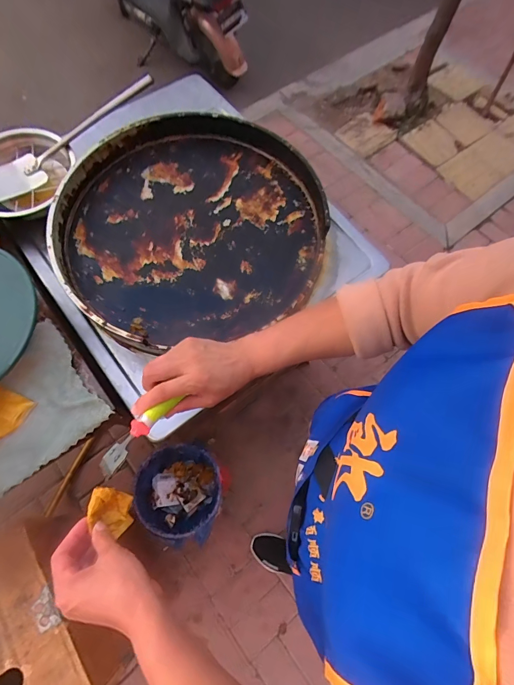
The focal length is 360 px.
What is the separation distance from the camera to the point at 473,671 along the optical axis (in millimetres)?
151

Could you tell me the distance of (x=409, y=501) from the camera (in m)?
0.210

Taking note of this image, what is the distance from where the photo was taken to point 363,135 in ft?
7.360

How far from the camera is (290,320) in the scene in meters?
0.446

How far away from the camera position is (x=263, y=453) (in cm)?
134.6

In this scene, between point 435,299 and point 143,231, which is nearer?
point 435,299

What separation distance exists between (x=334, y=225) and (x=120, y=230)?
478 millimetres

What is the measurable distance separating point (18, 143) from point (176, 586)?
49.84 inches

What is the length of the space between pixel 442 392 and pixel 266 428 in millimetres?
1194

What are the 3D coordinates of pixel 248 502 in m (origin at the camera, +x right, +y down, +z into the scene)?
(-0.031, 0.562, 1.278)

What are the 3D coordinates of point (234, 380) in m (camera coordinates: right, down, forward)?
(-0.025, 0.044, 0.422)

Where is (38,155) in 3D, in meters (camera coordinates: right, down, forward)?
(-0.505, -0.433, 0.841)

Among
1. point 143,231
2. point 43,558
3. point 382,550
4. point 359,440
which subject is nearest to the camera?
point 382,550

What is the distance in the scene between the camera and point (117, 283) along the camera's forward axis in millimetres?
726

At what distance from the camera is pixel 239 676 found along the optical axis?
1.063 meters

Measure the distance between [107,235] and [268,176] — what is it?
379 millimetres

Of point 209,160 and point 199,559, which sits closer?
point 209,160

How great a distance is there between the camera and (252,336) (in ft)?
1.474

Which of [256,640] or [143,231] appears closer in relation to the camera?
[143,231]

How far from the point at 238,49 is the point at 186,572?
2.673m

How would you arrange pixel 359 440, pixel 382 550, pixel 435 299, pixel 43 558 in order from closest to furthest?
pixel 382 550
pixel 359 440
pixel 435 299
pixel 43 558

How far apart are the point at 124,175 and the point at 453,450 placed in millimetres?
858

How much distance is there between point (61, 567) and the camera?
0.368 m
